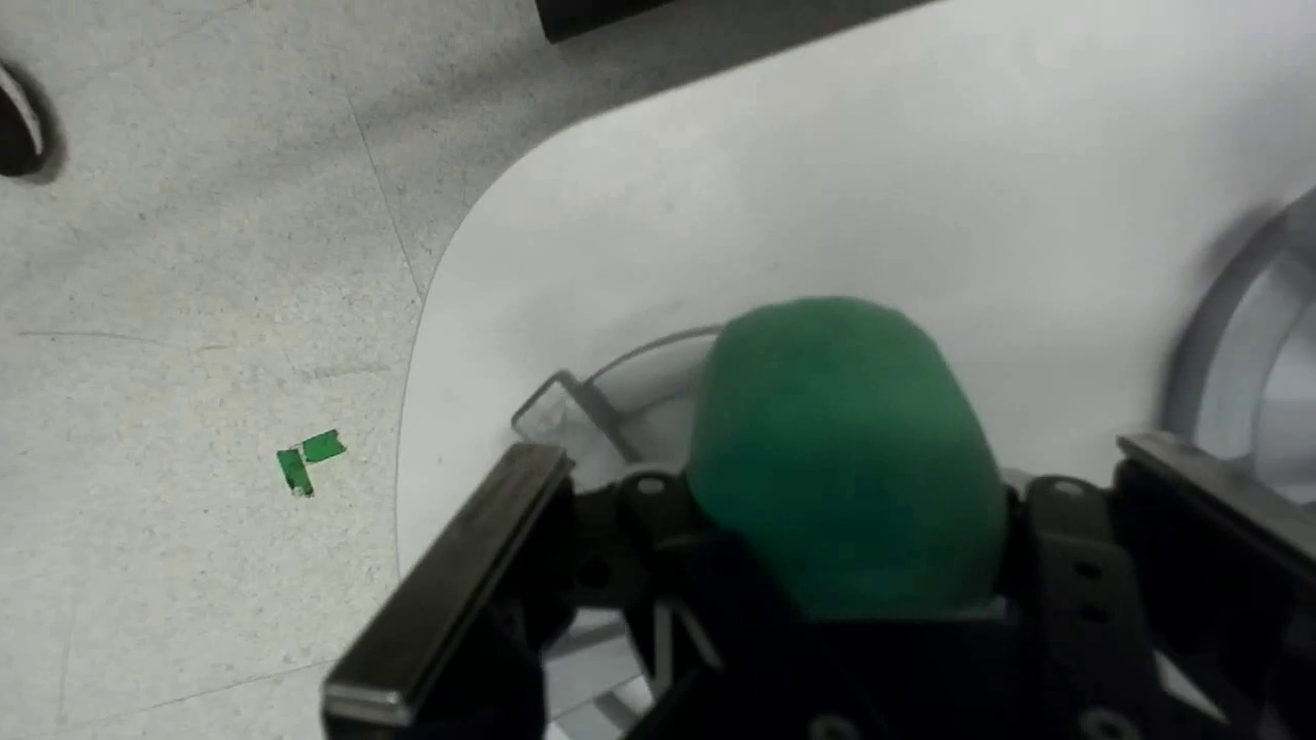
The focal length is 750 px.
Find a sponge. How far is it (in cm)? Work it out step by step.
Position in the image: (843, 471)
Edge pixels: (690, 458), (992, 458)
Apparent size = 992 − 690 = 302 px
Real size ≈ 5.2 cm
Distance from the camera = focal length × real size / apparent size = 750 × 5.2 / 302 = 12.9 cm
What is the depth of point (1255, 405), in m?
0.17
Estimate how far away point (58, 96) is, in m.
0.72
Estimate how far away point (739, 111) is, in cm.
19.2
